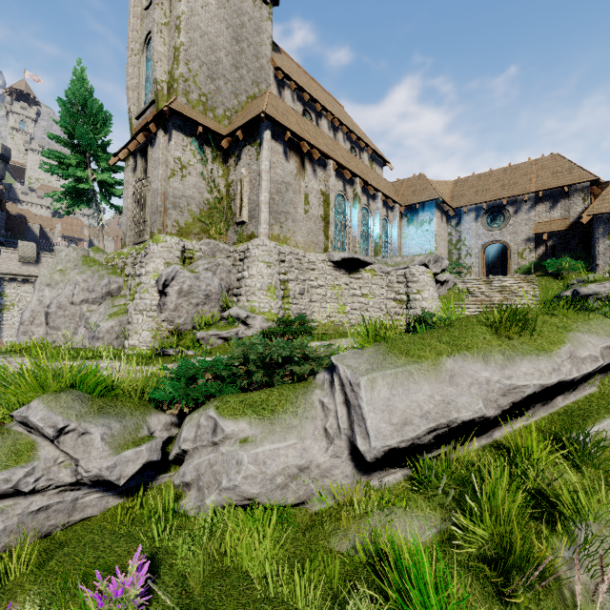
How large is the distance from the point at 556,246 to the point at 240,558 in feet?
85.5

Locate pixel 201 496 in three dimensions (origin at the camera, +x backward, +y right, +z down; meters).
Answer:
(-4.84, -1.64, 3.03)

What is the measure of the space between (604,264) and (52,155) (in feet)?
111

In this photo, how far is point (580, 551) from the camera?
361cm

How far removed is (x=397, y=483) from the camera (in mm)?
4973

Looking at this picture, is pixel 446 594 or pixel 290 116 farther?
pixel 290 116

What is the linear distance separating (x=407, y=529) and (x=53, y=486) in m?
5.05

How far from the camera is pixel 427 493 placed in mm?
4707

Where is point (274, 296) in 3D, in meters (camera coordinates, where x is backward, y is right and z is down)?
(-13.04, -1.32, -0.35)

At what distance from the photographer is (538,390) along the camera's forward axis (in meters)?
4.80

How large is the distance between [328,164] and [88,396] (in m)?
16.9

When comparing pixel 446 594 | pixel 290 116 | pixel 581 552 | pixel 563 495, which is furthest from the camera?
pixel 290 116

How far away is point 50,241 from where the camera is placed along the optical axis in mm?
65312

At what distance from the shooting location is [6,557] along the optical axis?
3988mm

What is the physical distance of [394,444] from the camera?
14.4 feet

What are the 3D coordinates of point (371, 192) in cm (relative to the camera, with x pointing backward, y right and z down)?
(-2125, 462, -787)

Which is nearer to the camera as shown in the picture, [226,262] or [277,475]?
[277,475]

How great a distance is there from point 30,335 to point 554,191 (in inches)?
1331

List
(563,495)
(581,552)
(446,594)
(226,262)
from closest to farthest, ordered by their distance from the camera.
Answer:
(446,594), (581,552), (563,495), (226,262)

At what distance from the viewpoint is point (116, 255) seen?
16.9 meters

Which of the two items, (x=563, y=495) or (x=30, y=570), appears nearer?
(x=30, y=570)

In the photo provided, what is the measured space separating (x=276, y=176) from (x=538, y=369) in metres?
13.6

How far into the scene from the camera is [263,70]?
60.6 feet
